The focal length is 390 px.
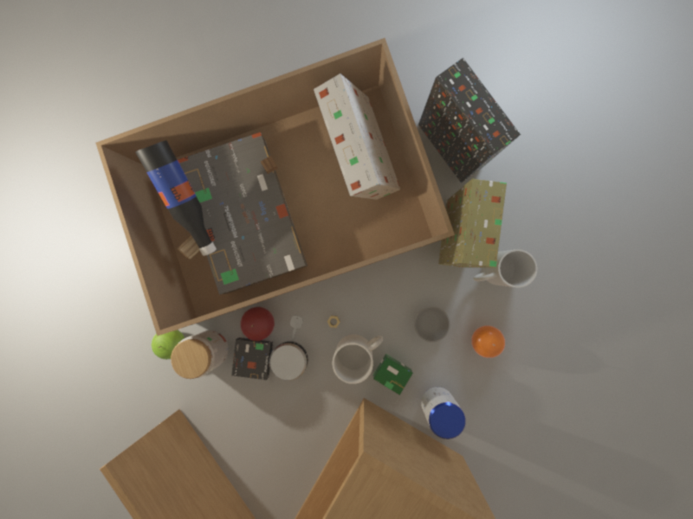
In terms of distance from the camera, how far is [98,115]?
0.939 metres

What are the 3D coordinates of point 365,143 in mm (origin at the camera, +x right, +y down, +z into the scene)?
(37, -224, 744)

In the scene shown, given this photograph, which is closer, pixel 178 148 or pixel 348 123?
pixel 348 123

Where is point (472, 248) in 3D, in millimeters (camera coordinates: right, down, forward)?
(221, -19, 677)

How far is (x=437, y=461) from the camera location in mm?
762

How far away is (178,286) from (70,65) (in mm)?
616

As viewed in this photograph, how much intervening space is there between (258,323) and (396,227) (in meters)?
0.377

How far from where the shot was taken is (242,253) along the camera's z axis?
0.847m

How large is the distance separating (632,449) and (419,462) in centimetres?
52.8

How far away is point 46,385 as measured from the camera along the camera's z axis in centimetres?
92.9

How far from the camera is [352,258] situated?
0.899 metres

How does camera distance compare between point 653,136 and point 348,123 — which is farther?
point 653,136

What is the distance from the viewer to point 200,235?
789 mm

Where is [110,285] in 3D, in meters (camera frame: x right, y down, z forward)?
(-0.566, 0.061, 0.928)

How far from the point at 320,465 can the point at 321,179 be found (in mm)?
665

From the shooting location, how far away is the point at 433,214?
0.798m

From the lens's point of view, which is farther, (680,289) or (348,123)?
(680,289)

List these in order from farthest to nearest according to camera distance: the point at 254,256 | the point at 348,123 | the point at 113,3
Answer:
the point at 113,3, the point at 254,256, the point at 348,123

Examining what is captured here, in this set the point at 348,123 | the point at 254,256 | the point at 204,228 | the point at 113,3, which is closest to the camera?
the point at 348,123

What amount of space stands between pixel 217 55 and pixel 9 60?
1.715 ft

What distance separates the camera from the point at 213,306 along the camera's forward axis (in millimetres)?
912

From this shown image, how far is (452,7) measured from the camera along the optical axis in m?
0.905

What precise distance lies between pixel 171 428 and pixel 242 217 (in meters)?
0.487
